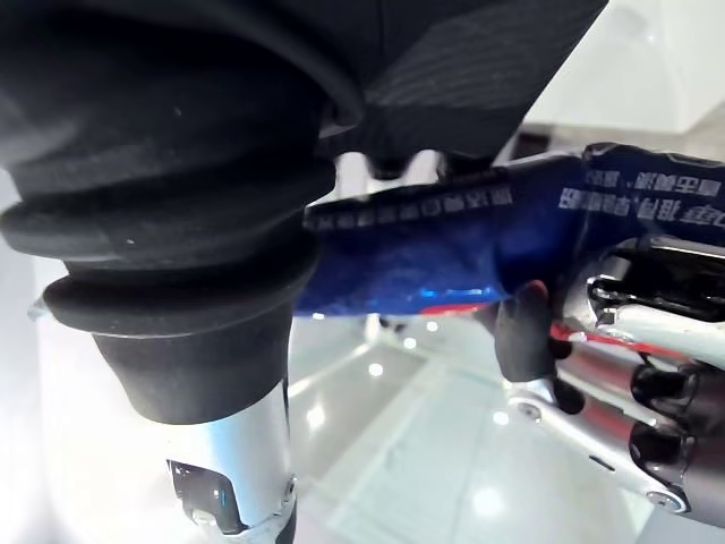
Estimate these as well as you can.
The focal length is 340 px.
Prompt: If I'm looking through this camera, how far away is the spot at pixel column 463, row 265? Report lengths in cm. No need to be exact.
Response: 9 centimetres.

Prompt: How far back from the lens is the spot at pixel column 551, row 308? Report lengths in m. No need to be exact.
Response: 0.10 metres.

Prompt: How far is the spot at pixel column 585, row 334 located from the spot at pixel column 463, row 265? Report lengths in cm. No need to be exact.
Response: 4 centimetres.

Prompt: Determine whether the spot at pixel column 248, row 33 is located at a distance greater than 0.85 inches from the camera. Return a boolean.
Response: True

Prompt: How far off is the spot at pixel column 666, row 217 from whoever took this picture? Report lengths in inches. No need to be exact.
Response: 3 inches.

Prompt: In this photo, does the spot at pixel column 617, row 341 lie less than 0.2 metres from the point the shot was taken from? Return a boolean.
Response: True

